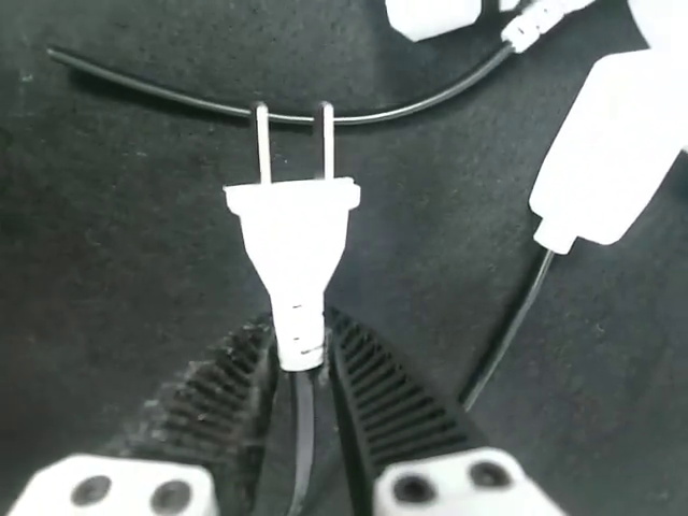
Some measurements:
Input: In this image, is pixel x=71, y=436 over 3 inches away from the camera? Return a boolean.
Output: true
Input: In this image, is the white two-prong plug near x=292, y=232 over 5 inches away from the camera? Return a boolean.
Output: false
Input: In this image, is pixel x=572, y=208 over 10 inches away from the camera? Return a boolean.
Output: false
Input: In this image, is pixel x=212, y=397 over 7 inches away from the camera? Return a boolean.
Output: false
